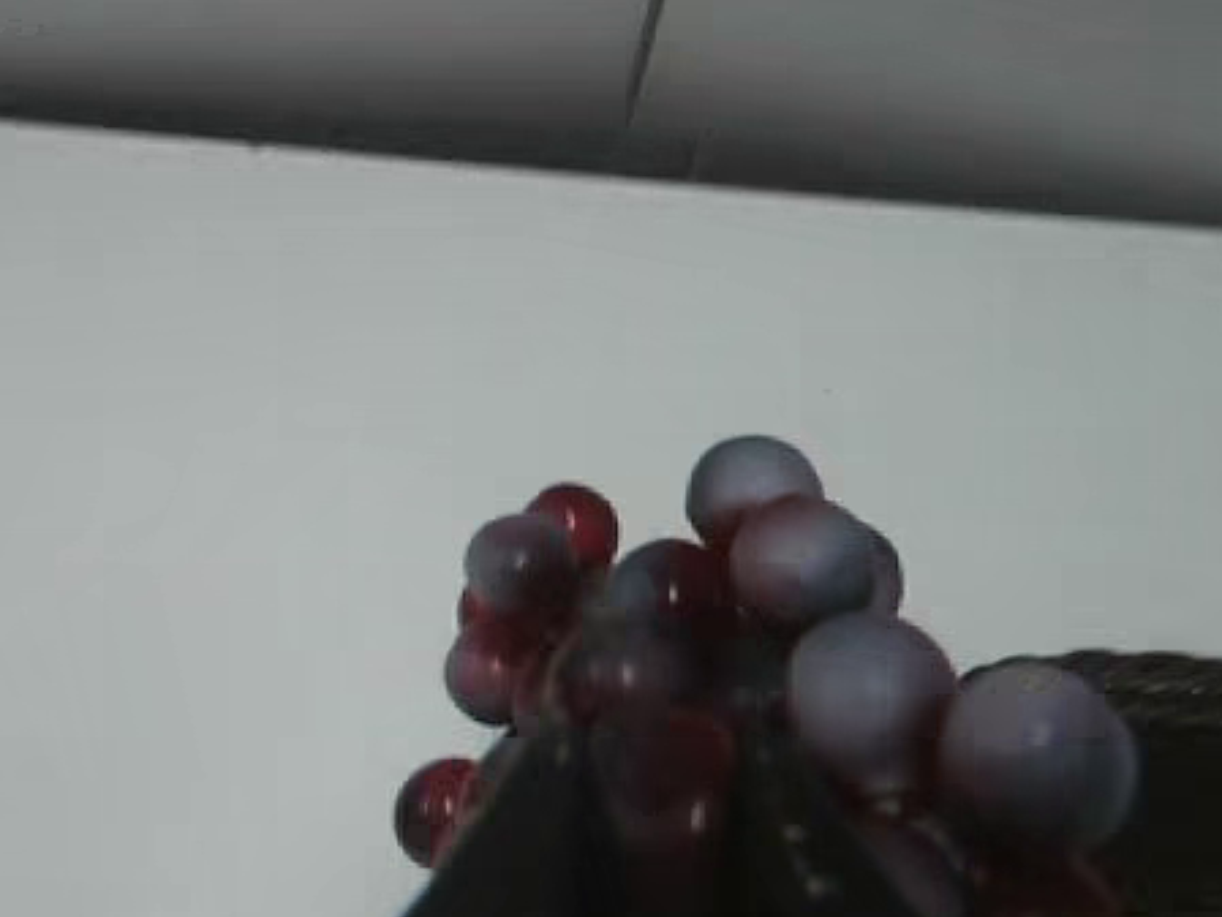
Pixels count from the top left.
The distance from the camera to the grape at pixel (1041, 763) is 11.4 cm.
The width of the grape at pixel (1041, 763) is 1.7 cm.
